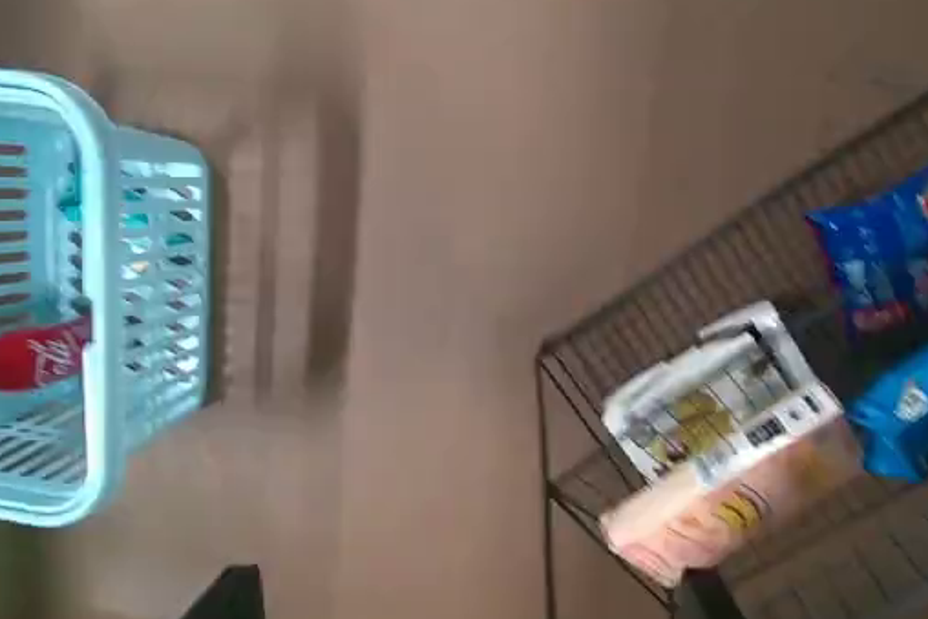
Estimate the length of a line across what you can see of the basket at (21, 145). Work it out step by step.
Physical size: about 30.8 cm
Opposite edges: (68, 83), (68, 523)
Size in pixels = 523 - 83 = 440 px
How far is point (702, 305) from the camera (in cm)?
58.5
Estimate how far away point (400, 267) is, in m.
0.623
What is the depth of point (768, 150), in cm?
55.5
